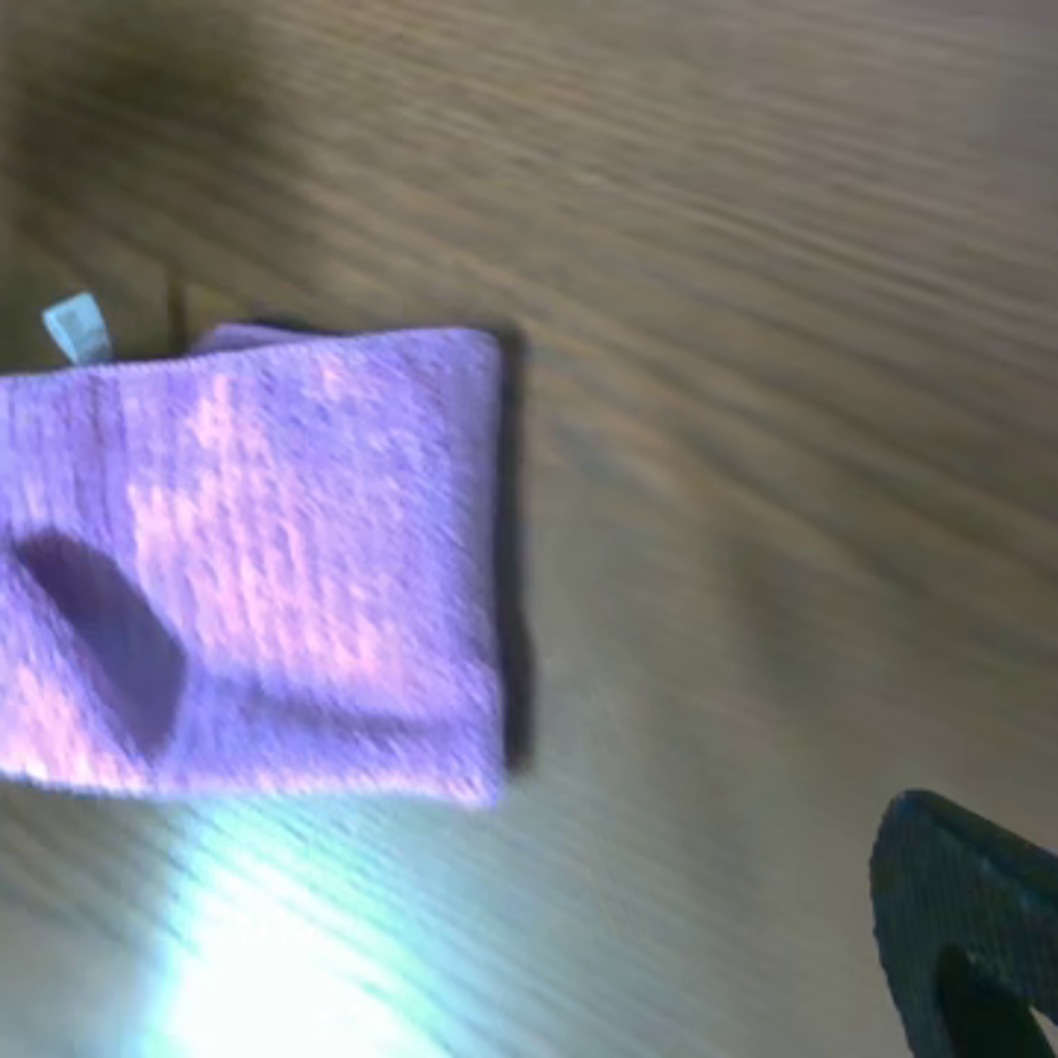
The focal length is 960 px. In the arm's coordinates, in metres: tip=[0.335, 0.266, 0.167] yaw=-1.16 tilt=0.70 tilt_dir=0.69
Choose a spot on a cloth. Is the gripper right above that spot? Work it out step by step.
Cloth: pixel (204, 533)
Where the gripper would land: (544, 800)
Error right in the picture ≈ -0.085 m
Error up in the picture ≈ 0.070 m
Picture right, in the arm's axes = (cos(yaw), sin(yaw)) = (cos(-1.16), sin(-1.16)) = (0.399, -0.917)
Picture up, in the arm's axes = (-sin(yaw), cos(yaw)) = (0.917, 0.399)
Move = error right × picture right + error up × picture up = -0.085 × (0.399, -0.917) + 0.070 × (0.917, 0.399) = (0.030, 0.106) m
New position = tip + move = (0.335, 0.266) + (0.030, 0.106) = (0.365, 0.372) m
Distance to move = √(0.030² + 0.106²) = 0.110 m
Lined up (within 0.02 m)? 0.110 ≥ 0.02, so no
